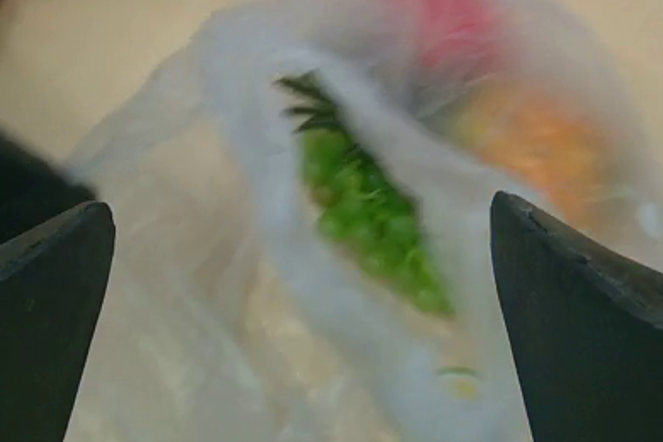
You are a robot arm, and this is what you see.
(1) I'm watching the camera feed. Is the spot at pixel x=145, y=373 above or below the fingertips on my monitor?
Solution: below
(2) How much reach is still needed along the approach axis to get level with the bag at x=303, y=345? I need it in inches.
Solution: 3.0 in
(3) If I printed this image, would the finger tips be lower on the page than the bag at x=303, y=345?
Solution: no
